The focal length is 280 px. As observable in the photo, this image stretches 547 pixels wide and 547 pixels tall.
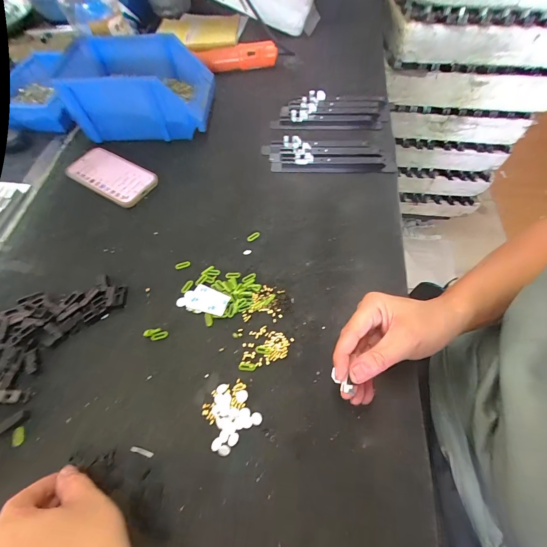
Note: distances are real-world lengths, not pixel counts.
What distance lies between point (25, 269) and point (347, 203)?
489 mm

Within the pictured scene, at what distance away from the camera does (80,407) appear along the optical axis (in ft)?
1.069

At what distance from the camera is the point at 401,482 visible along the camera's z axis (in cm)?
27.7

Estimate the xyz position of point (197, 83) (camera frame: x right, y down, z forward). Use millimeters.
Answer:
(-144, -362, 536)

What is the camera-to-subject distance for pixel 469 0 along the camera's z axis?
0.669 meters

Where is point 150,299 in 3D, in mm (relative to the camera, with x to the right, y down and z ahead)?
(-168, 36, 384)

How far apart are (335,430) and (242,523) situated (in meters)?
0.123

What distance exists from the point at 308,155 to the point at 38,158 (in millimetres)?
493

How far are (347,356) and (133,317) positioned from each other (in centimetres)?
27.7

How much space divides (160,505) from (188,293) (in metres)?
0.228

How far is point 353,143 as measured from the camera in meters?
0.494

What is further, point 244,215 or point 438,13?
point 438,13

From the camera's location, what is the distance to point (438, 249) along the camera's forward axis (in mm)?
1175

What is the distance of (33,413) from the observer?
32.2cm

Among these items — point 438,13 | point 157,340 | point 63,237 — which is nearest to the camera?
point 157,340

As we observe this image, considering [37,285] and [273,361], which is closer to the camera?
[273,361]

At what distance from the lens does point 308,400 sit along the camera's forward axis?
1.040 ft

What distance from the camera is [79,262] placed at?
42.0cm

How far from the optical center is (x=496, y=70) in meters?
0.735

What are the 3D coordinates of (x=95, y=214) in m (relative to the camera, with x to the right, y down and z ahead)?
(-0.290, -0.096, 0.460)

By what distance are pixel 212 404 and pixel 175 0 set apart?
963mm

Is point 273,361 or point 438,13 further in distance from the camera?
point 438,13

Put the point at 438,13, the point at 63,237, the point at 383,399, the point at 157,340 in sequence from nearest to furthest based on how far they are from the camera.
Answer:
the point at 383,399 < the point at 157,340 < the point at 63,237 < the point at 438,13
